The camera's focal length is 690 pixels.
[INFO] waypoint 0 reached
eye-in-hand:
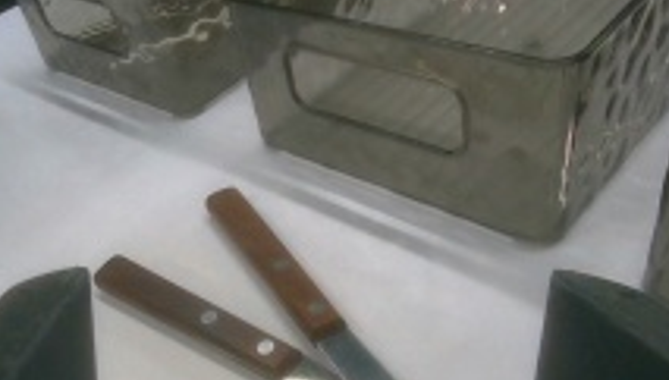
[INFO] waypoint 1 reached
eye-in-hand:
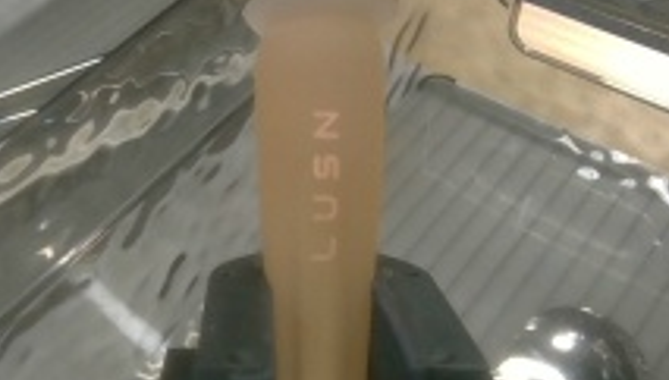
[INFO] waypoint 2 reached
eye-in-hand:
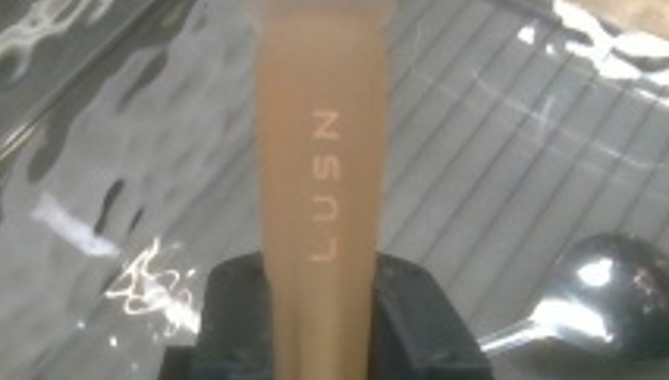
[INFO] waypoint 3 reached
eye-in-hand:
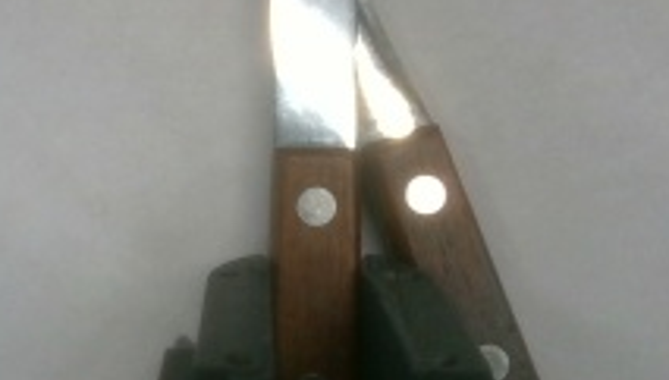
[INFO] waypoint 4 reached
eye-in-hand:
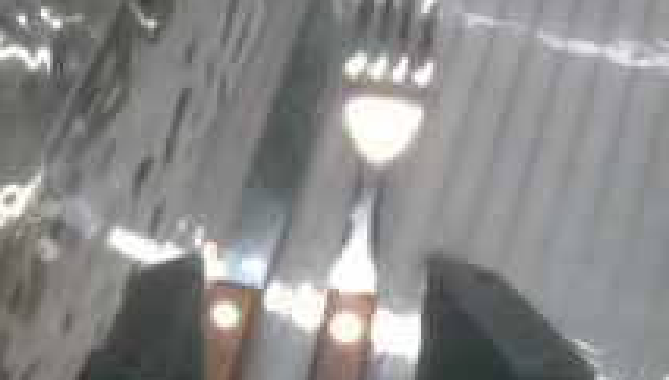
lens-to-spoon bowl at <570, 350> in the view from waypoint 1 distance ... 9.5in
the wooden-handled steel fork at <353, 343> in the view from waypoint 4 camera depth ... 6.9in
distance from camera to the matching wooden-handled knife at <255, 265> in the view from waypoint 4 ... 7.4in
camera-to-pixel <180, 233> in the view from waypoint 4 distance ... 7.5in
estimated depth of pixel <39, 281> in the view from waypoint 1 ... 6.8in
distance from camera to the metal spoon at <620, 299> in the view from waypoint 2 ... 7.7in
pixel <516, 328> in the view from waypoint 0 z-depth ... 9.2in
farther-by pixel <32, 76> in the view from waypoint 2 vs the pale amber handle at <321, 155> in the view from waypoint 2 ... 4.7in
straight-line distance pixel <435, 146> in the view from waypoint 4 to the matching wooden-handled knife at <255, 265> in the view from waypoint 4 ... 2.5in
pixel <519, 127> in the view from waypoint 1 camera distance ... 12.3in
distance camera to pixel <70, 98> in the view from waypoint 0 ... 16.1in
